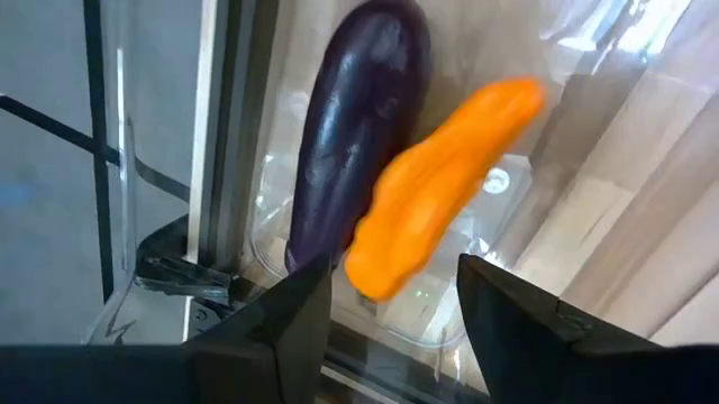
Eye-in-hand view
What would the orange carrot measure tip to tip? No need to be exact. 0.11 m.
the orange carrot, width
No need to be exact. 0.03 m.
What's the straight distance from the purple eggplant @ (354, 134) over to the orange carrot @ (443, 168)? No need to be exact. 0.04 m.
